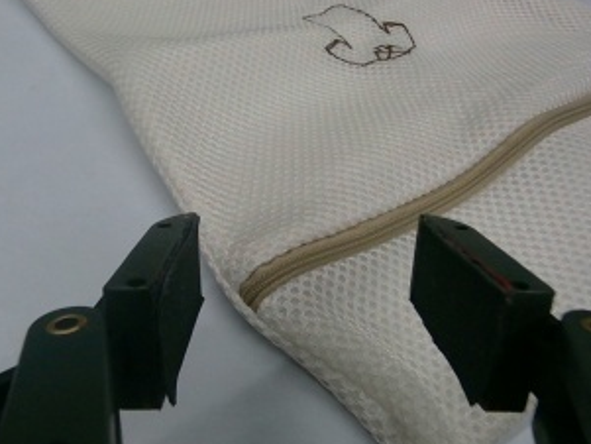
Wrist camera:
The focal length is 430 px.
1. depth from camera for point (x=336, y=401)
0.124 metres
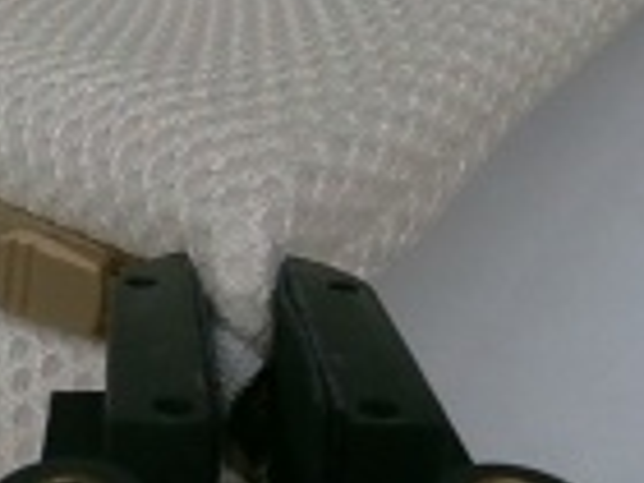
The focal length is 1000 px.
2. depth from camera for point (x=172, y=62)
0.131 metres
